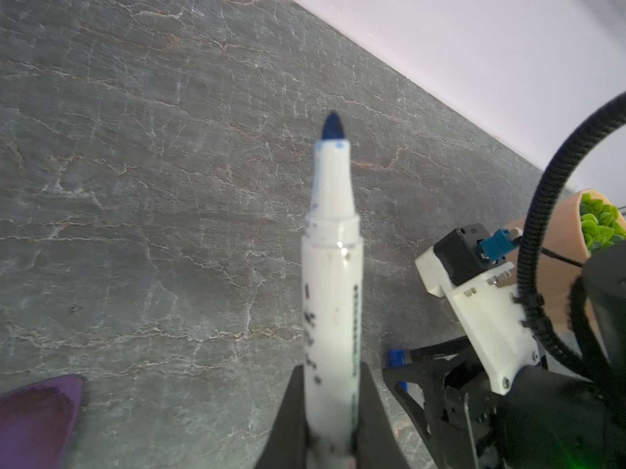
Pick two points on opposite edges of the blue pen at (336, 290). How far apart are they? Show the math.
Actual span: about 1.3 cm
Opposite edges: (302, 290), (362, 290)
Span in pixels = 362 - 302 = 60 px
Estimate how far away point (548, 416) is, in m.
0.136
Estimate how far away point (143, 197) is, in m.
0.201
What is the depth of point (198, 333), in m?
0.191
